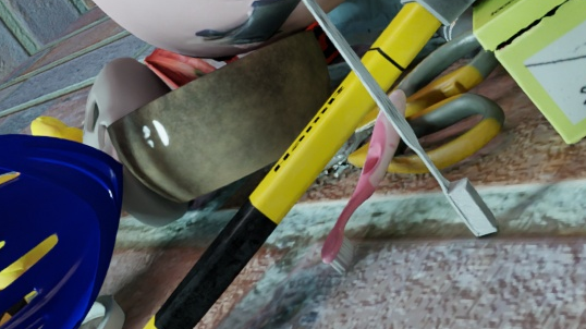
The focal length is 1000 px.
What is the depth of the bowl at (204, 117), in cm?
70.8
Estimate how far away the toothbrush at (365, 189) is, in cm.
56.7
